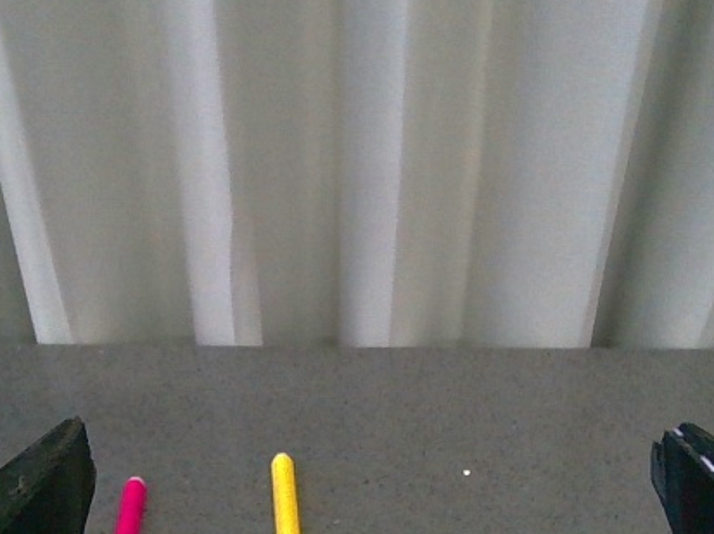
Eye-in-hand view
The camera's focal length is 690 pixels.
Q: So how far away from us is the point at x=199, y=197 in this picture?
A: 57.7 centimeters
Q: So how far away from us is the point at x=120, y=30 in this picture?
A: 53.9 centimeters
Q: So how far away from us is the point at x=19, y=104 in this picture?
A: 51.4 centimeters
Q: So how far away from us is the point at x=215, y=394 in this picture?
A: 57.3 centimeters
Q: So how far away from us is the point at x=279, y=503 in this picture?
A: 45.1 centimeters
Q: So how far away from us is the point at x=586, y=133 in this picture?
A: 55.7 centimeters
